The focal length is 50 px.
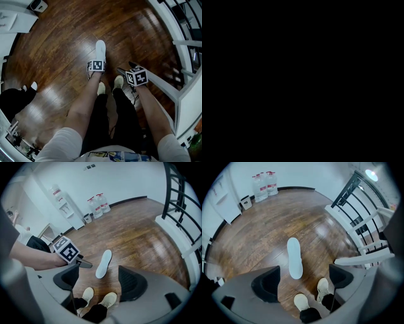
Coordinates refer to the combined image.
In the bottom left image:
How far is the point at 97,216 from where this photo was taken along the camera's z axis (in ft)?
4.173

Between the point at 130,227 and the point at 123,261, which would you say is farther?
the point at 130,227

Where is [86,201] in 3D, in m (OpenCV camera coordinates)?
(-0.422, -1.244, 1.165)

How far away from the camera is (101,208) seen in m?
1.226

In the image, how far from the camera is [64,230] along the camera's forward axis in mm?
1576

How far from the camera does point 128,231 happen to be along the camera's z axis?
2.317ft

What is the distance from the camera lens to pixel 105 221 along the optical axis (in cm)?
104.9

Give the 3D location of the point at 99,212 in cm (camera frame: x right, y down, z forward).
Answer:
(-3.3, -85.7, 122.3)

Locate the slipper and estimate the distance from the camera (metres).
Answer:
(103, 264), 0.590 metres

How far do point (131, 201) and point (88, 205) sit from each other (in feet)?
4.880

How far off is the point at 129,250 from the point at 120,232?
1.084ft

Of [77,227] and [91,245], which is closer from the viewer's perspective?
[91,245]

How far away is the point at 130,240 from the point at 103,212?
3.855 feet

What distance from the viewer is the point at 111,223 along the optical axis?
93.7 cm

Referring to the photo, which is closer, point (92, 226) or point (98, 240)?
point (98, 240)

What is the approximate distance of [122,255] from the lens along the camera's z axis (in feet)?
1.876

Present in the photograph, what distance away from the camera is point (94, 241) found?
842mm

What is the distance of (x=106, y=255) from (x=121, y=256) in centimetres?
19.2
